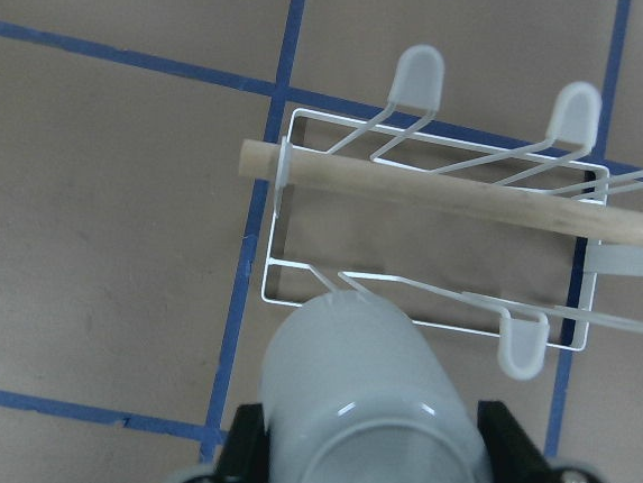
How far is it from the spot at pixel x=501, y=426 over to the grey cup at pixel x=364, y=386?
About 3.7 centimetres
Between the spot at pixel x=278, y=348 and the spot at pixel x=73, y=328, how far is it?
About 21.9 centimetres
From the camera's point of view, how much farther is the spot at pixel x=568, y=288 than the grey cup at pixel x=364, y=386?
About 23.0 centimetres
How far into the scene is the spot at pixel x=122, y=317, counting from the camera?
About 35.1 centimetres
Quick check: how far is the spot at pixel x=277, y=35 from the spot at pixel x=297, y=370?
About 27.3 centimetres
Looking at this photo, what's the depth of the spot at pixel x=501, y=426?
About 13.4 centimetres
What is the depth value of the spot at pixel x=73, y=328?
About 34.8 centimetres
